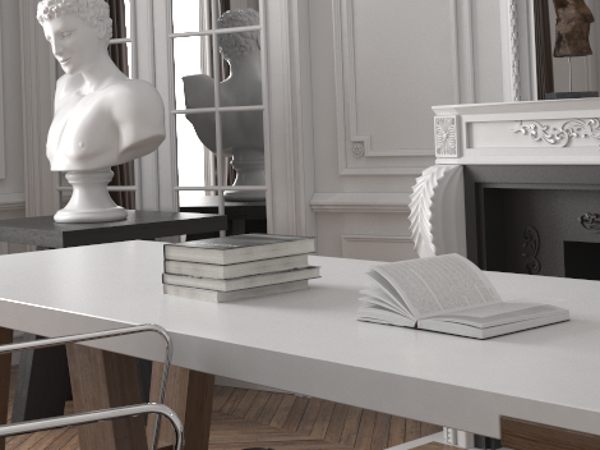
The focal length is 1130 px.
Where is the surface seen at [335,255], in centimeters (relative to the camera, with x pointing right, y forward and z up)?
(14, 461, -12)

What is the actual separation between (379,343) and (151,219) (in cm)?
272

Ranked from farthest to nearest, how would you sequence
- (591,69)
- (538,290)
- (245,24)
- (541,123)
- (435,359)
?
(245,24) > (591,69) > (541,123) > (538,290) > (435,359)

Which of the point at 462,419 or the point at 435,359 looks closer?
the point at 462,419

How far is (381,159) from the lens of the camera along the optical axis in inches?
176

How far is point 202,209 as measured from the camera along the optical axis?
4.86 m

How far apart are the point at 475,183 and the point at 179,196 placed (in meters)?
1.60

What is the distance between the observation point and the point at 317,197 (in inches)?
181

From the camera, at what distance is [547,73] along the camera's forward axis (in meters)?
3.97

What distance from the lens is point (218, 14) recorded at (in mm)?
4728

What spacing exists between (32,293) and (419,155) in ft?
7.25

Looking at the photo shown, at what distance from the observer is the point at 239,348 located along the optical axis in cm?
181

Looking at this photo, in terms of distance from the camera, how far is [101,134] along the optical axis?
168 inches

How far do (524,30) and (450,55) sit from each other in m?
0.35

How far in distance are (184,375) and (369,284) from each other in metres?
1.29

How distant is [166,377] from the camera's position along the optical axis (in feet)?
6.27

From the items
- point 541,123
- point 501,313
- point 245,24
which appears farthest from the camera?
point 245,24

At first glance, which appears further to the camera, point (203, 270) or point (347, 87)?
point (347, 87)

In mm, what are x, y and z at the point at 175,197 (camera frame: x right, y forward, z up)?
(-543, 4922, 121)

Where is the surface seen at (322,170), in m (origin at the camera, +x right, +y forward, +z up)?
(0.09, 4.60, 0.22)

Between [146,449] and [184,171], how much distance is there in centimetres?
217

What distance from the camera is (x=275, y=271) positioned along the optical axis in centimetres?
232

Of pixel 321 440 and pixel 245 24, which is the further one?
pixel 245 24
